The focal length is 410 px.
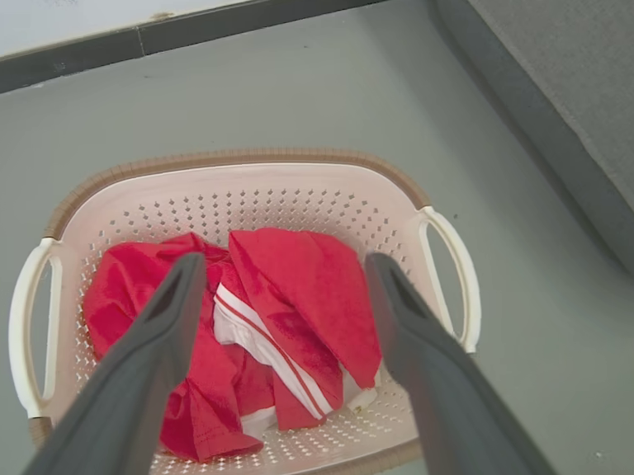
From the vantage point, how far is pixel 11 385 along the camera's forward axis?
35.0 cm

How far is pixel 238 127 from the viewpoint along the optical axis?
19.13 inches

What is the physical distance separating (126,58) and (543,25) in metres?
0.484

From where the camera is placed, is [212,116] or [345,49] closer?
[212,116]

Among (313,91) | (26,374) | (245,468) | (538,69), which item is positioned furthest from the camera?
(313,91)

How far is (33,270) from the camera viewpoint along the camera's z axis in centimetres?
23.5

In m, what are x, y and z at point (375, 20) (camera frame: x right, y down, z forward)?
(0.089, -0.332, 0.596)

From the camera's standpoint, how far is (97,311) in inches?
11.20

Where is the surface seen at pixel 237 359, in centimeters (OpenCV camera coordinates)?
(-6.9, 10.6, 35.5)

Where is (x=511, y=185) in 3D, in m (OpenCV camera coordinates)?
(0.254, -0.068, 0.539)

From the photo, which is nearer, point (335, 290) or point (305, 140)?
point (335, 290)

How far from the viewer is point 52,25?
0.412 meters

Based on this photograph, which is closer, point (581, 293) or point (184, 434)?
point (184, 434)

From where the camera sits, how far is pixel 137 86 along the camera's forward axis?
0.477 meters

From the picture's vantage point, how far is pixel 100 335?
281mm

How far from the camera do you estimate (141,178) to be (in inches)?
11.34

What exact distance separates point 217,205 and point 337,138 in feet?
0.731

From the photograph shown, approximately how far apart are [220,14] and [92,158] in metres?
0.251

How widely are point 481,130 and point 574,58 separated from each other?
0.552 ft

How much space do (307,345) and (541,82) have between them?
1.245 feet

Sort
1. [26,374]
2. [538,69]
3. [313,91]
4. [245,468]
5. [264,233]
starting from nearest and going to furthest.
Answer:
[26,374]
[245,468]
[264,233]
[538,69]
[313,91]

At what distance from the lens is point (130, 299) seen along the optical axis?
0.292 m

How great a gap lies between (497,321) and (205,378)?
13.08 inches
